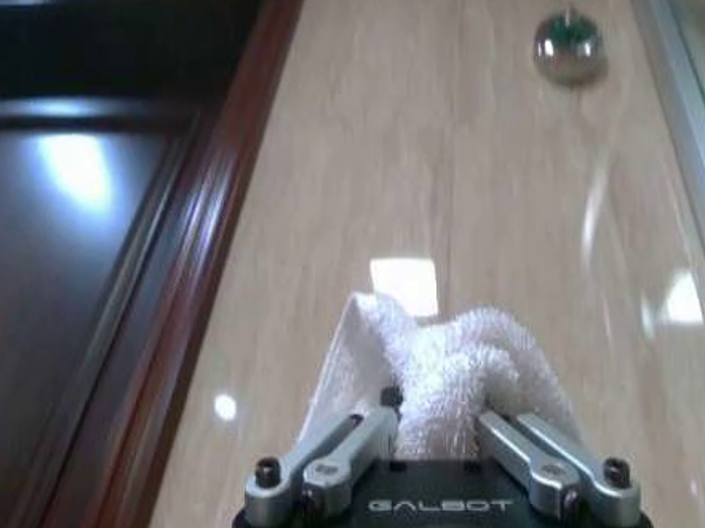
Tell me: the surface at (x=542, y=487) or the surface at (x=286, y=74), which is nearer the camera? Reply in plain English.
Between the surface at (x=542, y=487) and the surface at (x=286, y=74), the one that comes first in depth is the surface at (x=542, y=487).
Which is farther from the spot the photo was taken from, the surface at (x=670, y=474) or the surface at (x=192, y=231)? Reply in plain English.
Comparing the surface at (x=670, y=474) with the surface at (x=192, y=231), the object at greater depth is the surface at (x=192, y=231).
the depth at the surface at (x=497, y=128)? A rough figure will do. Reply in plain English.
From the look of it, the surface at (x=497, y=128) is 0.61 metres from the camera.
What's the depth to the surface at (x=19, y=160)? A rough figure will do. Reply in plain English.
The surface at (x=19, y=160) is at a depth of 0.91 metres.
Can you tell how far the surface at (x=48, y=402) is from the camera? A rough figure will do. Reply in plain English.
The range from the camera to the surface at (x=48, y=402) is 0.64 metres.
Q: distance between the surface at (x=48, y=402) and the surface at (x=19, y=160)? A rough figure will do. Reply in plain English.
From the surface at (x=48, y=402) to the surface at (x=19, y=160) it is 0.42 metres.
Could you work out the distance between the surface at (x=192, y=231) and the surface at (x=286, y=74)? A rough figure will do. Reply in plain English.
The surface at (x=192, y=231) and the surface at (x=286, y=74) are 0.24 metres apart.
